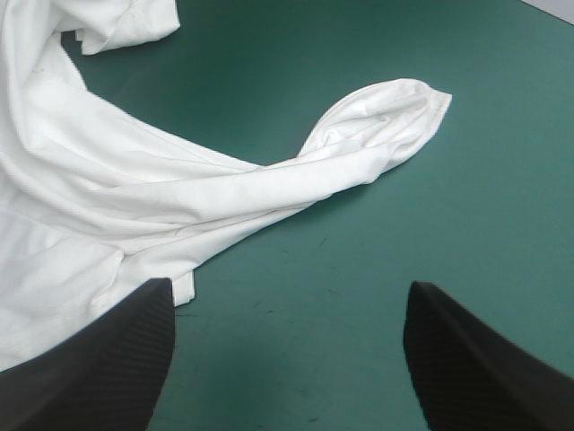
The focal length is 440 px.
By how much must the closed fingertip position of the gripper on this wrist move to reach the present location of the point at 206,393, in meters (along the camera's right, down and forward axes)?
(-0.066, 0.131, 0.243)

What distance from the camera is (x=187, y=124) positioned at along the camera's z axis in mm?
451

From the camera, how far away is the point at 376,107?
1.544 feet

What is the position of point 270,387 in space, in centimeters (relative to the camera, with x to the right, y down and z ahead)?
(-1.3, 16.0, 37.2)

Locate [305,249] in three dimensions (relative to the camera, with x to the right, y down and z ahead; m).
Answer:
(0.018, 0.051, 0.416)

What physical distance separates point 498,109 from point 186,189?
1.139 ft

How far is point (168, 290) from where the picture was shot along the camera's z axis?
114 mm

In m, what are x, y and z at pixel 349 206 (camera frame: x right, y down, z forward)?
(0.062, 0.012, 0.436)

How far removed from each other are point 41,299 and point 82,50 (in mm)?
260

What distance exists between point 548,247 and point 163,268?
36.8 centimetres

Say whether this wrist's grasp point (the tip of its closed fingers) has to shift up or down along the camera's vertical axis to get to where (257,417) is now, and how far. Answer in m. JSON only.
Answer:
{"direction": "down", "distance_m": 0.149}

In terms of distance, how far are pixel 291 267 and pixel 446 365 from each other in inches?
12.44

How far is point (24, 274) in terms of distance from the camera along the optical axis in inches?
14.91

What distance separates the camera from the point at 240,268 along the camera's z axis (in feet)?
1.327

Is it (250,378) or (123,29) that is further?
(123,29)

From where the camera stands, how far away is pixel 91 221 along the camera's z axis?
39.7cm

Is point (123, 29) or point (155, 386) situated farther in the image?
point (123, 29)

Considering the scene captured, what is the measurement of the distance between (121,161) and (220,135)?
3.85 inches

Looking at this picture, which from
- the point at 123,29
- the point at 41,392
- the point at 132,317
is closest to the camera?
the point at 41,392

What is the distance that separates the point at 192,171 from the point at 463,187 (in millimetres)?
272

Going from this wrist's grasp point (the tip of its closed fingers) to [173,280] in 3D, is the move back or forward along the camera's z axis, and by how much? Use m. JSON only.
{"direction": "forward", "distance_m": 0.266}

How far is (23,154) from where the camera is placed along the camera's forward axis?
40.3 centimetres

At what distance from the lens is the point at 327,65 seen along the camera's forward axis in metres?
0.494

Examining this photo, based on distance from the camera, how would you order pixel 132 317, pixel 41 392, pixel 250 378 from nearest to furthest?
pixel 41 392, pixel 132 317, pixel 250 378

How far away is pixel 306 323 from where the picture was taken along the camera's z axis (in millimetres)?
392

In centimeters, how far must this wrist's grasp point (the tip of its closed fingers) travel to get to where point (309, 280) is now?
28.8

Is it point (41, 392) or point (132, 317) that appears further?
point (132, 317)
